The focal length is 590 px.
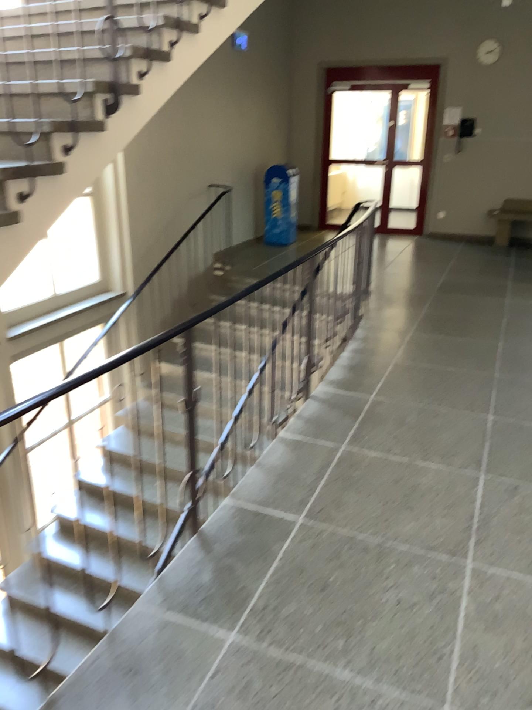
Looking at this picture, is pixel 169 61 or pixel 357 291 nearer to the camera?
pixel 169 61

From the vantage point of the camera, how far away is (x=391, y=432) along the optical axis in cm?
333

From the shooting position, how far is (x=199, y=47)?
3.28 meters

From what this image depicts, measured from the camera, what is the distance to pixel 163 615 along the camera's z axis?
6.76 ft

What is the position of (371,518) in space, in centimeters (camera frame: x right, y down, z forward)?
(46, 74, 258)

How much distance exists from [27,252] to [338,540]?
1.72m

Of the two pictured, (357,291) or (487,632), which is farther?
(357,291)

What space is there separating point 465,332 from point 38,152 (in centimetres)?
364

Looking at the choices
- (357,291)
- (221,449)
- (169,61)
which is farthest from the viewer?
(357,291)

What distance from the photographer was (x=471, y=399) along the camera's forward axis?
372cm

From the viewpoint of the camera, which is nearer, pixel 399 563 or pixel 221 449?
pixel 399 563

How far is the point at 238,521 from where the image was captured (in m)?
2.57

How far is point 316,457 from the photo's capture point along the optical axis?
10.0ft

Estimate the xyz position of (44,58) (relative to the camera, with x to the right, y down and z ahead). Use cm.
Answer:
(-98, -129, 265)

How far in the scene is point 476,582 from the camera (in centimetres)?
221

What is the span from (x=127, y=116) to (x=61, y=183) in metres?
0.57

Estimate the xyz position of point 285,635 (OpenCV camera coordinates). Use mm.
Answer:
(68, 959, 1978)

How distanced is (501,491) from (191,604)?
1493 millimetres

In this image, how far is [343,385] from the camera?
13.1 ft

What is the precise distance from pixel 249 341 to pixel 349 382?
4.58 ft

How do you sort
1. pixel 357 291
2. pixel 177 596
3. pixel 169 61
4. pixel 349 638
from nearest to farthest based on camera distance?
pixel 349 638
pixel 177 596
pixel 169 61
pixel 357 291

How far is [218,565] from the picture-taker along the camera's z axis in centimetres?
231

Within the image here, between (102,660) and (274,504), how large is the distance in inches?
39.6
